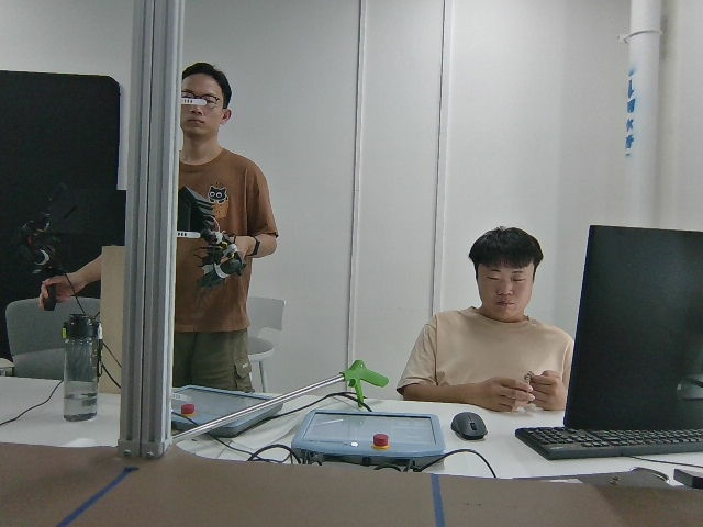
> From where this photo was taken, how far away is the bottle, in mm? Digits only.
1142
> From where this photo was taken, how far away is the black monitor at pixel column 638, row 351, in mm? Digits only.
776
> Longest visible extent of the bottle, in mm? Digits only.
239
